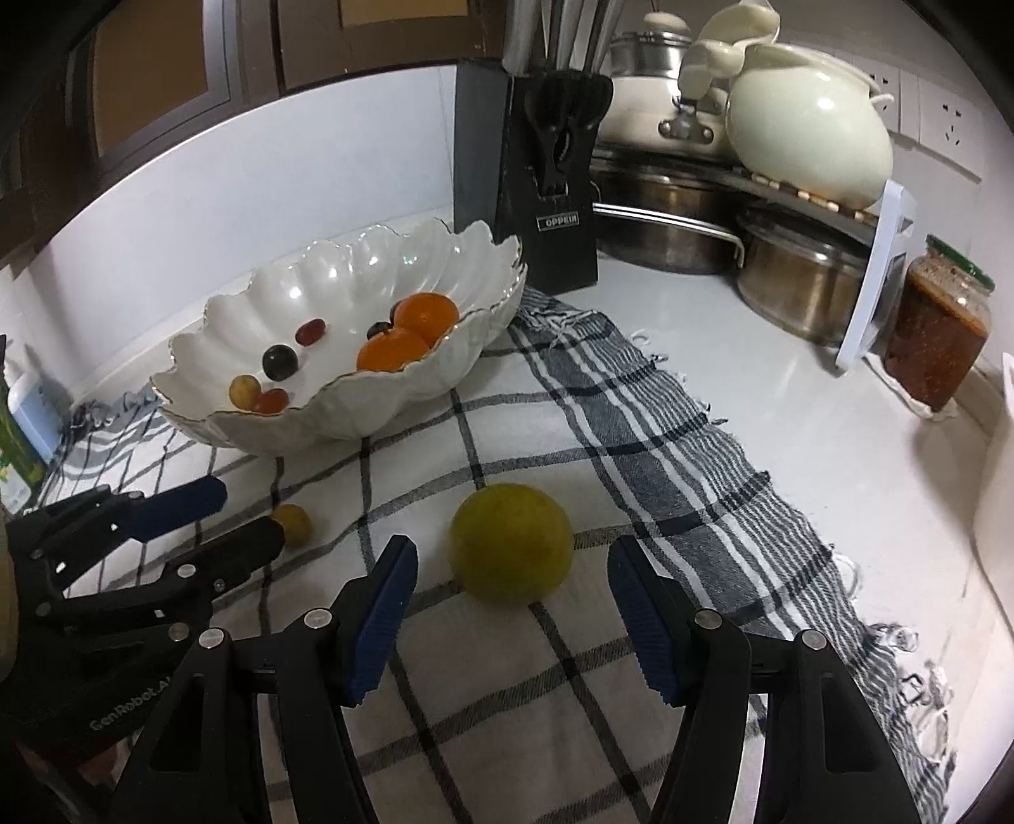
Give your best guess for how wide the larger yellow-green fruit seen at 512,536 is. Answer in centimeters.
about 4 centimeters
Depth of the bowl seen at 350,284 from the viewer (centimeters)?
about 33 centimeters
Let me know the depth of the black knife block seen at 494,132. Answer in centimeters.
about 23 centimeters
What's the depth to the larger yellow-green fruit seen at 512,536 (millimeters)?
about 128 millimeters
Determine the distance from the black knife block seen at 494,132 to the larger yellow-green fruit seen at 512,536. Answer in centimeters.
about 28 centimeters
